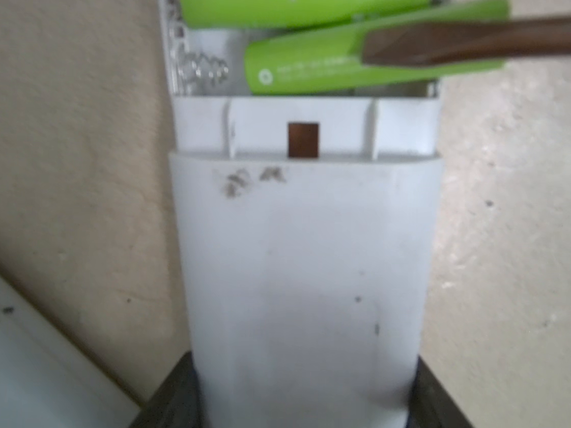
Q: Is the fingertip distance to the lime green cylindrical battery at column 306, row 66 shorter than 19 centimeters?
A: yes
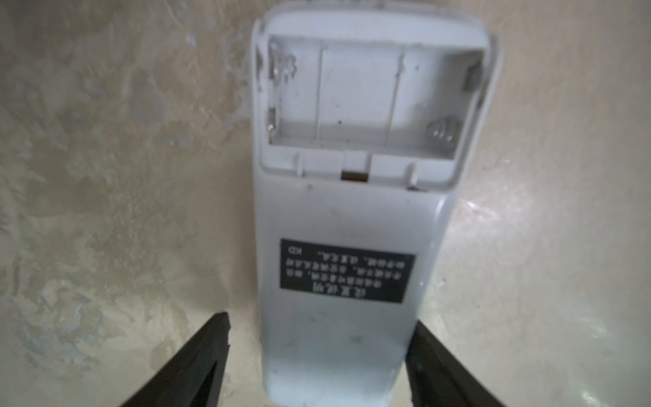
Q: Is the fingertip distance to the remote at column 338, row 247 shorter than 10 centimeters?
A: yes
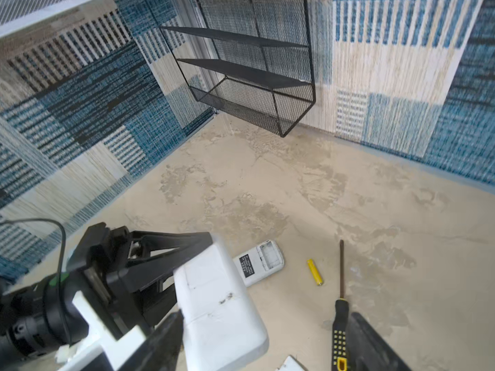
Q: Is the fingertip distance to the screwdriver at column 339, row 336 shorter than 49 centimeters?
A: yes
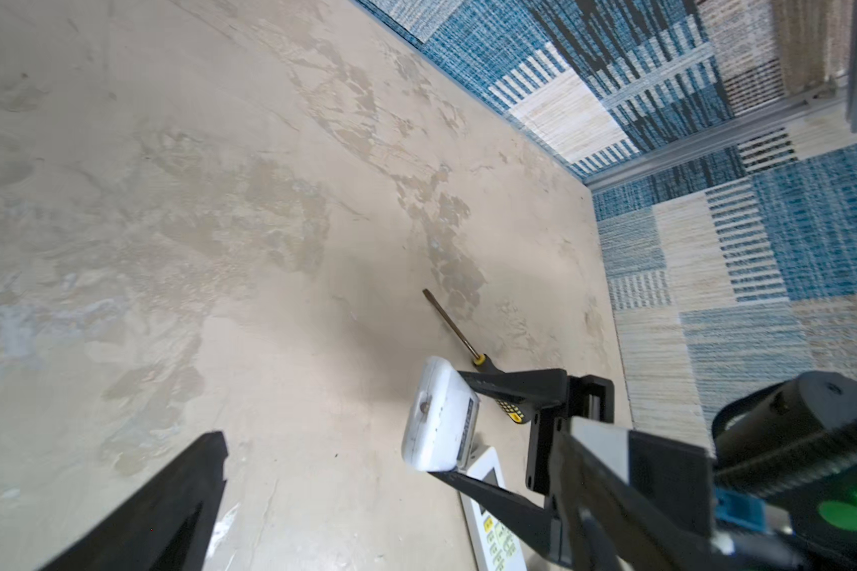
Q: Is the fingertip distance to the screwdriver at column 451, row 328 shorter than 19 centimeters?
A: no
